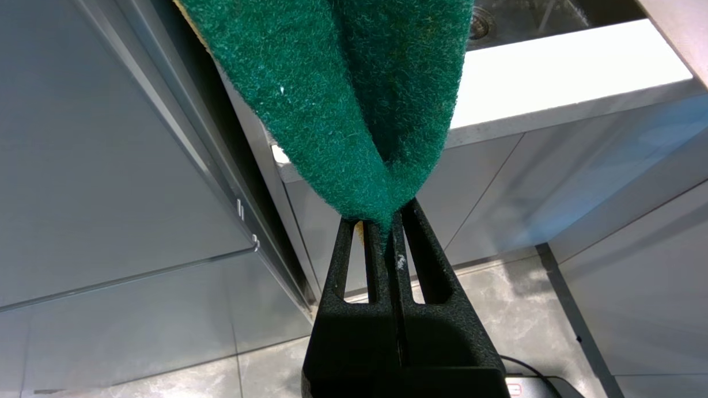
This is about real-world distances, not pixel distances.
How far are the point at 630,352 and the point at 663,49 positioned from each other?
76.9 centimetres

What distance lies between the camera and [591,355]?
1.06 meters

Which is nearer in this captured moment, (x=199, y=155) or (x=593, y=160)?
(x=199, y=155)

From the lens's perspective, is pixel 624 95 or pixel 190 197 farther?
pixel 624 95

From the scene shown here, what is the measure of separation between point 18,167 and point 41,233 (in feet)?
0.32

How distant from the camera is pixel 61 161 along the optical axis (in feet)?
0.76

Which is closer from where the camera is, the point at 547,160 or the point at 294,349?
the point at 547,160

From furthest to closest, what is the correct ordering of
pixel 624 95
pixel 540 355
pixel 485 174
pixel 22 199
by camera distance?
1. pixel 540 355
2. pixel 485 174
3. pixel 624 95
4. pixel 22 199

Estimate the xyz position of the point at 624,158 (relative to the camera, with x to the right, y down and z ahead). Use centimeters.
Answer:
(47.0, -7.1, 65.4)

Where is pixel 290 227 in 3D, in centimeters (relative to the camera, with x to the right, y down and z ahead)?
(-9.3, 4.1, 54.9)

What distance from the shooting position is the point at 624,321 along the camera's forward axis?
899mm

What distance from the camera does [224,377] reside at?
1.03 meters

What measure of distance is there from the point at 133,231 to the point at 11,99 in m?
0.17

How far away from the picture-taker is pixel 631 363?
91.2 centimetres

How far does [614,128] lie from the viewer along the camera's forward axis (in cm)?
53.6

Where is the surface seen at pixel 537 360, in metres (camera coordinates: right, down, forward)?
(0.516, 0.456, 1.053)

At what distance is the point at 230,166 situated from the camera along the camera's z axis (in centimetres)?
32.4

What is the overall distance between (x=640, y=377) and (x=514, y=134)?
2.716 ft

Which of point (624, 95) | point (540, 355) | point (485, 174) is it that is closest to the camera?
point (624, 95)

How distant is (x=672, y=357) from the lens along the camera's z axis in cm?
79.0

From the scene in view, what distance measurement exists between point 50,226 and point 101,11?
21.0 centimetres

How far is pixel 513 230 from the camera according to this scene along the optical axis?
2.987 ft

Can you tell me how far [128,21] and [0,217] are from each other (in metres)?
0.20
